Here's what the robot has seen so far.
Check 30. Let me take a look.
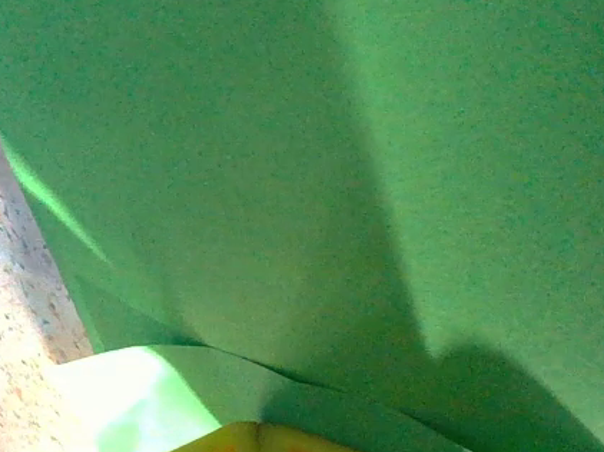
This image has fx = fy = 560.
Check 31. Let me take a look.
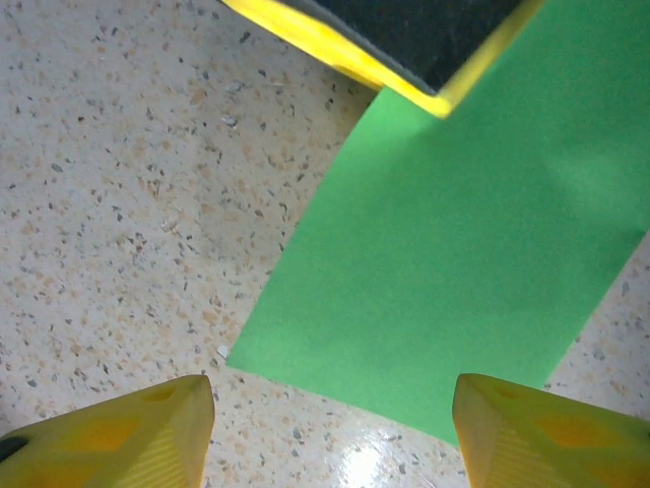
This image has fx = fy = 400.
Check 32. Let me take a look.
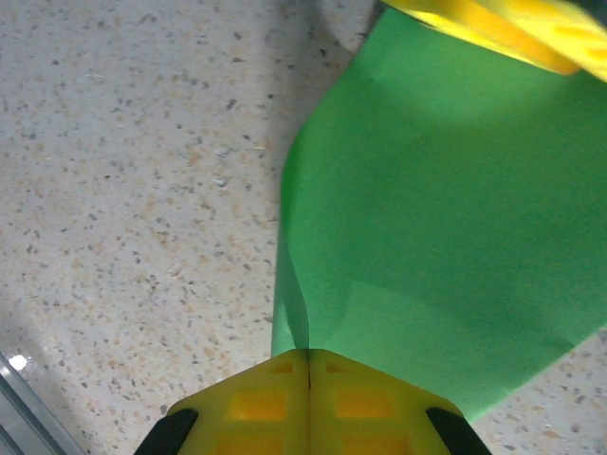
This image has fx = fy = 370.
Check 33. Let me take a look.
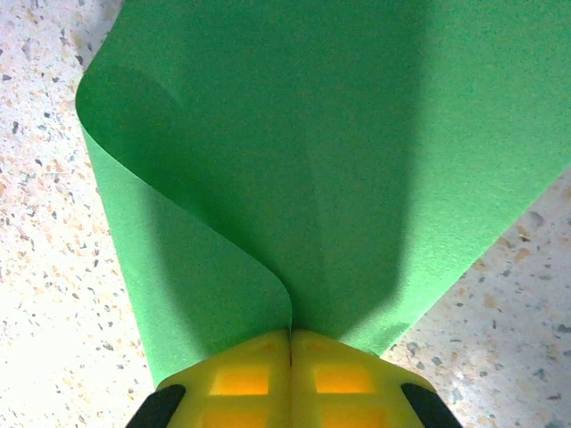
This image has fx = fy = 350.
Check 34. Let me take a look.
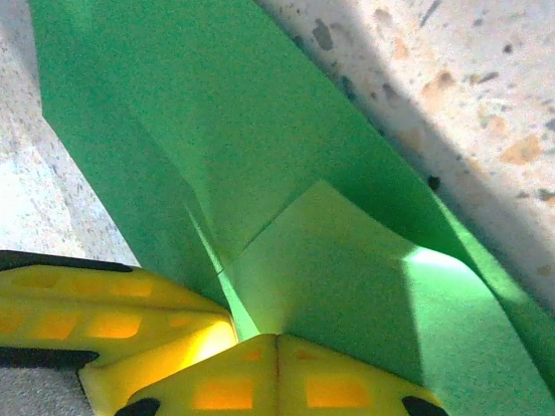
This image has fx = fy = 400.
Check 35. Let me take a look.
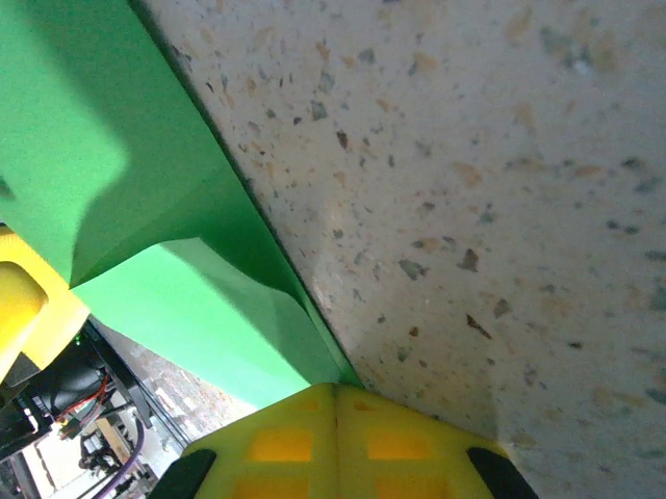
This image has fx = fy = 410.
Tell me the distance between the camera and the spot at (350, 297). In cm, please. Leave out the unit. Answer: 7
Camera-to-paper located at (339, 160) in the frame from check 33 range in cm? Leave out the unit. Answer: 8
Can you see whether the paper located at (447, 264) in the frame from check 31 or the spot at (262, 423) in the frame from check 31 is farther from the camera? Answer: spot at (262, 423) in the frame from check 31
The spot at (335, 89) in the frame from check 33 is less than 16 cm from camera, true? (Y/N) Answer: Y
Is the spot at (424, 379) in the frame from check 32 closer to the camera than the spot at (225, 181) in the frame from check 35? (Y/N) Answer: N
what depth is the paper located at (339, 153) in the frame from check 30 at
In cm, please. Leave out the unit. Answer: 6
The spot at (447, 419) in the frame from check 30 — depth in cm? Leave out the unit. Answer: 7
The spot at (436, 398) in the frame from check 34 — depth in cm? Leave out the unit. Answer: 6
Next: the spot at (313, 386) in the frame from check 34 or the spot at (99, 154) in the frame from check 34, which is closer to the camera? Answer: spot at (313, 386) in the frame from check 34
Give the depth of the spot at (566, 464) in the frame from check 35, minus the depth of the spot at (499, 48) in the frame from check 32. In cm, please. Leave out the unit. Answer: -4
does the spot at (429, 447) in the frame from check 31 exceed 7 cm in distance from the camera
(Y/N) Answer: Y
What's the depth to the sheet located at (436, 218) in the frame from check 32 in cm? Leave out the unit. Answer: 11
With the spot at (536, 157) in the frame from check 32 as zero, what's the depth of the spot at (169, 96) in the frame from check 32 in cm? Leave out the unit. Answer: 4
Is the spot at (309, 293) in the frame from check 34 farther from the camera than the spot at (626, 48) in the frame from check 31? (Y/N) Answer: N
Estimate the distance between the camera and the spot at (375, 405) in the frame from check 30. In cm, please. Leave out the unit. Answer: 7
